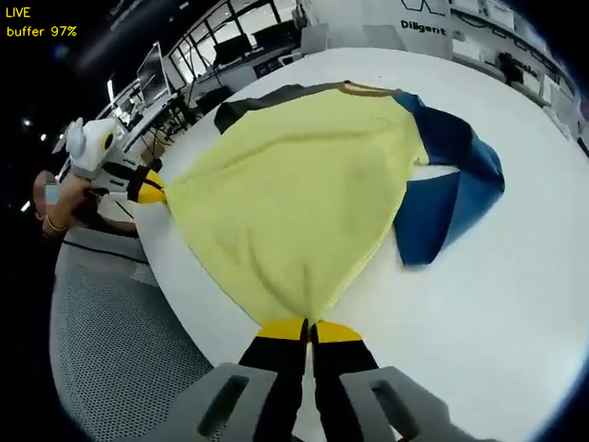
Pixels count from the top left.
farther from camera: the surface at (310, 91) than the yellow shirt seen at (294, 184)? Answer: yes
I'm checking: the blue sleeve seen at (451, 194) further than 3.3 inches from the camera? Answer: yes
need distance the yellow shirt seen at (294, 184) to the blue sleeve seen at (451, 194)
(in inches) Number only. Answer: 7
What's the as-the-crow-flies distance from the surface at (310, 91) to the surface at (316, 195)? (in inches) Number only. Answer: 12
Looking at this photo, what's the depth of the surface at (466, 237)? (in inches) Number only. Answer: 5
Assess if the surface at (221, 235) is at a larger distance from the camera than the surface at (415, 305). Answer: yes
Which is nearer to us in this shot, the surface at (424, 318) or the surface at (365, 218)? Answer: surface at (424, 318)
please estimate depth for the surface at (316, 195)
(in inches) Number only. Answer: 7
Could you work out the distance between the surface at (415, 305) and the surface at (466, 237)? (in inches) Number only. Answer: 3
